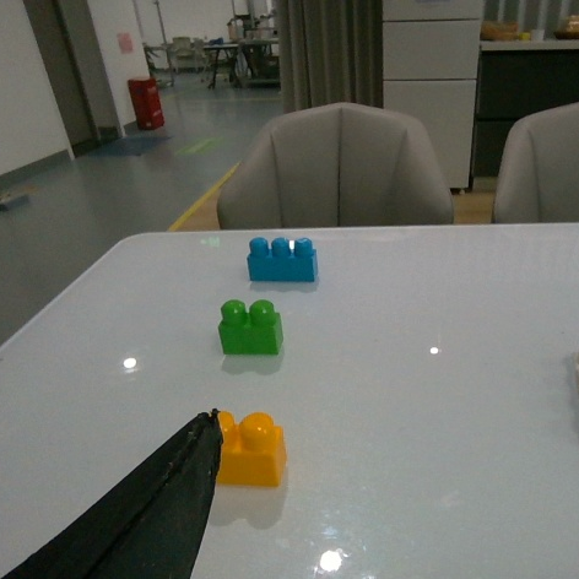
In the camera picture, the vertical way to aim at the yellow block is down.
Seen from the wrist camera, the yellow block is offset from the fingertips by 9.3 centimeters to the left.
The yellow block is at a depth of 37.7 centimeters.
